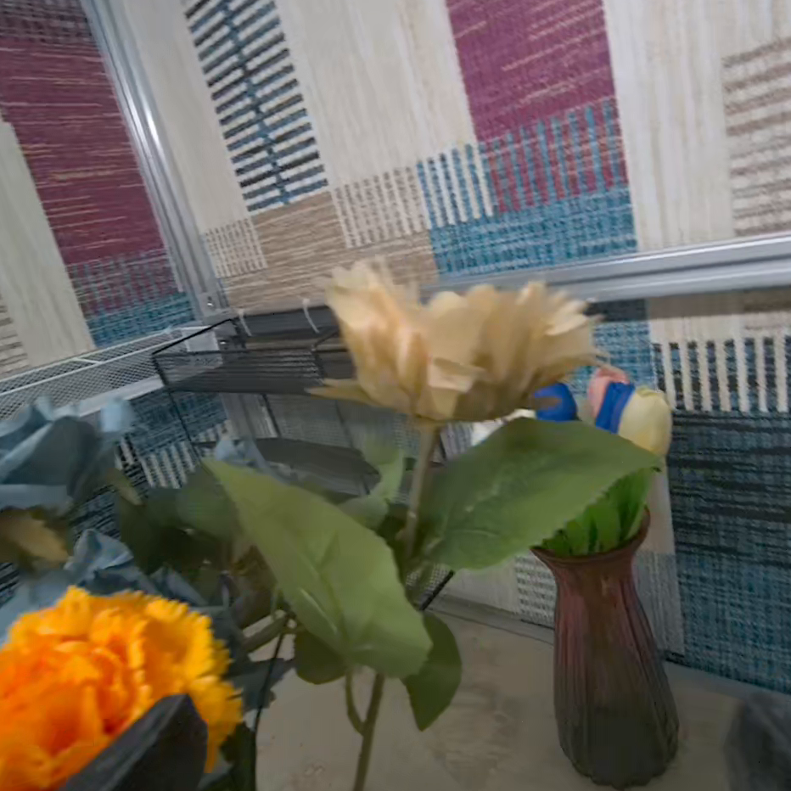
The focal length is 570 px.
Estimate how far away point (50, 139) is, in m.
0.70
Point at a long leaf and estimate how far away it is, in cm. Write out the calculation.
Position in the image: (527, 479)
Edge pixels: (422, 552), (601, 430)
Span in the image = √((601 − 422)² + (552 − 430)²) = 217 px
Physical span ≈ 7.8 cm
Depth = focal length × physical span ÷ span in the image = 570 × 7.8 ÷ 217 = 20.5 cm
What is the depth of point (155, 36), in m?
0.71
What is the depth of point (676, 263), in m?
0.43
